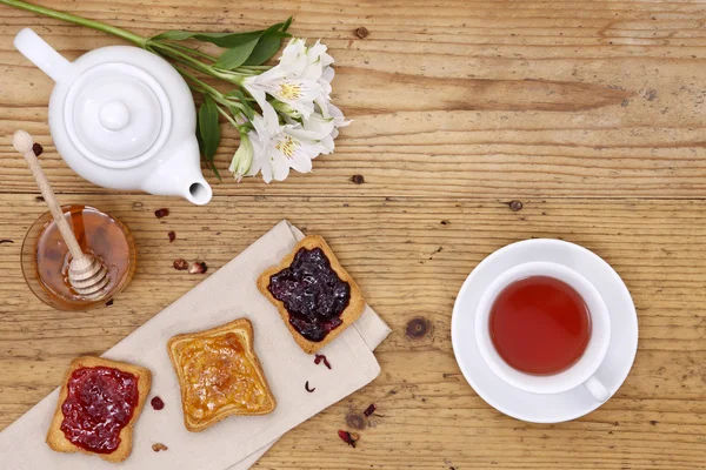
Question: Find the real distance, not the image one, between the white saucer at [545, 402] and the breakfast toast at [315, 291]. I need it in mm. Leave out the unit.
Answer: 204

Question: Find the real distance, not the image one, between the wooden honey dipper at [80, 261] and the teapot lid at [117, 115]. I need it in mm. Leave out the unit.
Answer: 142

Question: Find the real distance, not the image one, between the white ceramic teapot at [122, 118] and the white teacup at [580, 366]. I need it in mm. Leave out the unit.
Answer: 395

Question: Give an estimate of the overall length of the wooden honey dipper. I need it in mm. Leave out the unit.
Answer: 145

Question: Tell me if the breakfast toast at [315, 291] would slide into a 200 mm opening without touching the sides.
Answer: Yes

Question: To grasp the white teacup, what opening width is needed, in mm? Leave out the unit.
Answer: 100

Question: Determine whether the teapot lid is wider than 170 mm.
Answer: No

